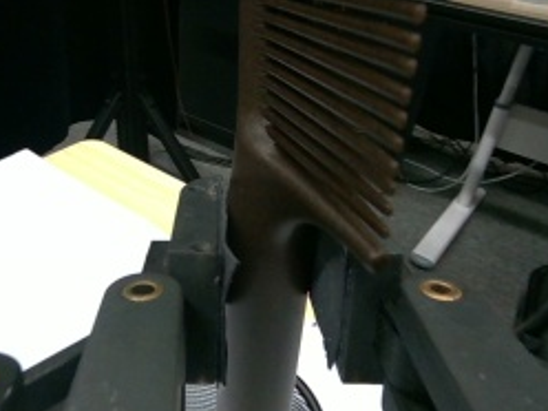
Q: Give me the depth of point (45, 43).
A: Around 1.195 m.
Q: Which is at less depth: the comb at (332, 89) or point (74, 288)?
A: The comb at (332, 89) is closer to the camera.
Q: Next: point (473, 58) or point (522, 62), which is closer to the camera?
A: Going with point (522, 62).
Q: please estimate depth for point (217, 217)
A: The depth is 0.089 m.
Q: Say whether point (544, 138) is located less than 0.8 m from the camera that shot this. Return a boolean.
A: false
Q: How far off is point (354, 288) from whoever took this picture?
A: Its depth is about 0.079 m.
